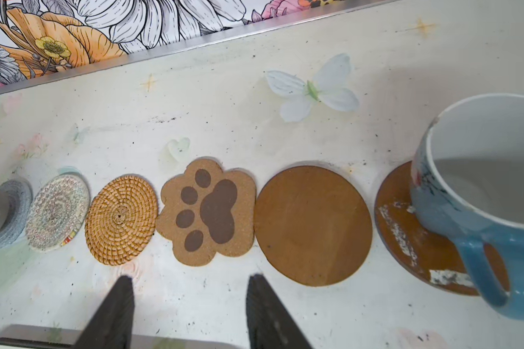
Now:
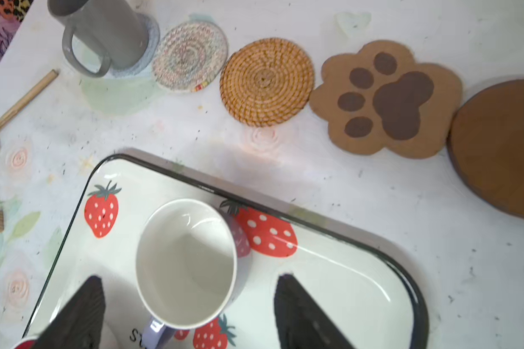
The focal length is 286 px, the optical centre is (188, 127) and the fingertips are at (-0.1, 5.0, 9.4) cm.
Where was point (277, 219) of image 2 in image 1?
out of view
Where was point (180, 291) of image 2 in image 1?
out of view
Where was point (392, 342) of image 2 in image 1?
out of view
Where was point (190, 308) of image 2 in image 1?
out of view
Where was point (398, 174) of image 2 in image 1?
[230, 274]
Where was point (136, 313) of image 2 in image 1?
out of view
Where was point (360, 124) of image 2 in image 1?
[194, 237]
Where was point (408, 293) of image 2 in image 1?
out of view
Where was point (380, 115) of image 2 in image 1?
[206, 225]
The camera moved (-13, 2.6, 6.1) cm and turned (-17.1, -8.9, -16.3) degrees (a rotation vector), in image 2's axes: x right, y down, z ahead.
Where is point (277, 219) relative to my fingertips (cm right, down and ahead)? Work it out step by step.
Match in image 1: out of view, so can't triangulate
Estimated depth ≈ 27.4 cm
Right of the camera ≈ 8.5 cm
Down from the camera ≈ 8.2 cm
From the fingertips = (right, down, depth) − fingertips = (8.5, 8.2, 27.4) − (-0.1, 5.0, 9.4) = (8.6, 3.2, 18.0) cm
Between the fingers? no
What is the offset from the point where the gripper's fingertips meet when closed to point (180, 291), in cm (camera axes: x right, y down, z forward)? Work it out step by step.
Match in image 1: out of view, so can't triangulate
Estimated depth ≈ 26.1 cm
Right of the camera ≈ -0.8 cm
Down from the camera ≈ 14.0 cm
From the fingertips = (right, down, depth) − fingertips = (-0.8, 14.0, 26.1) − (-0.1, 5.0, 9.4) = (-0.7, 9.0, 16.7) cm
Between the fingers? no
